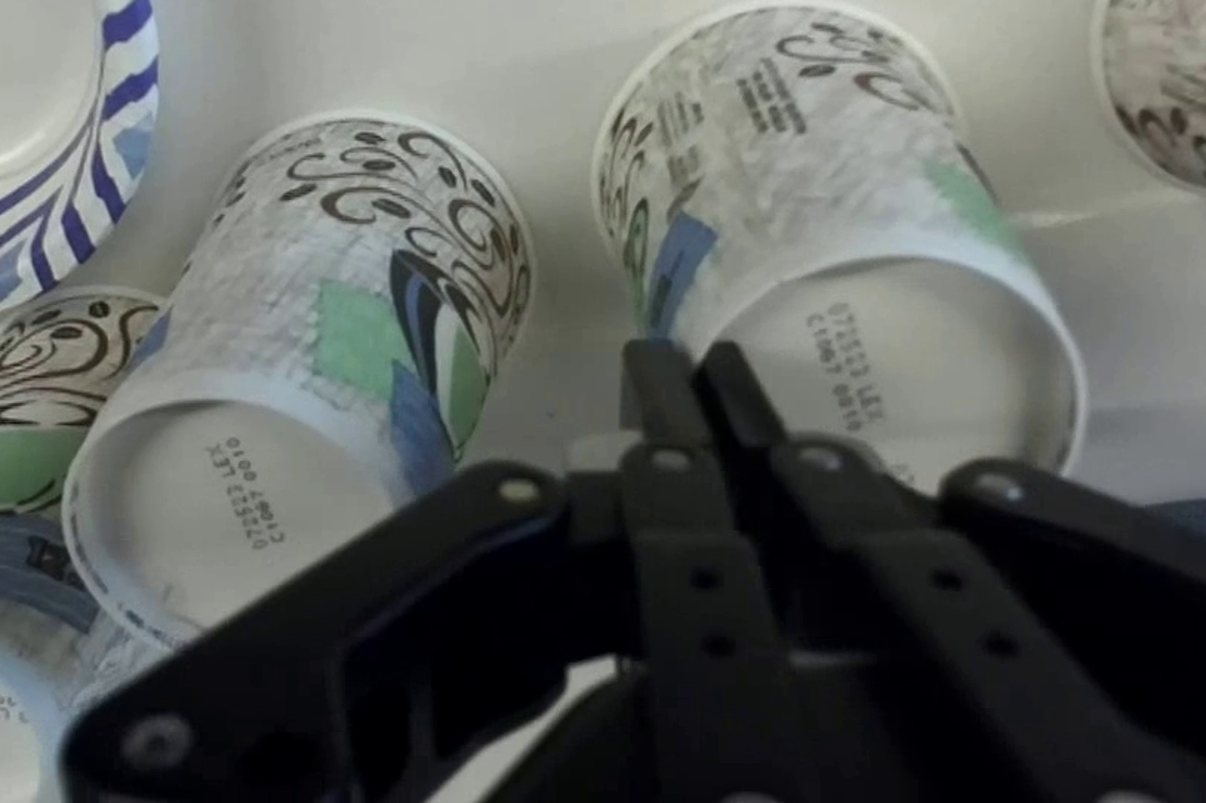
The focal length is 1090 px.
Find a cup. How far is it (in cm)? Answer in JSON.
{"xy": [292, 415], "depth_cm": 17.7}
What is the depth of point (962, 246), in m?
0.16
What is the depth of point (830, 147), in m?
0.19
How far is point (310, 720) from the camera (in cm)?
8.8
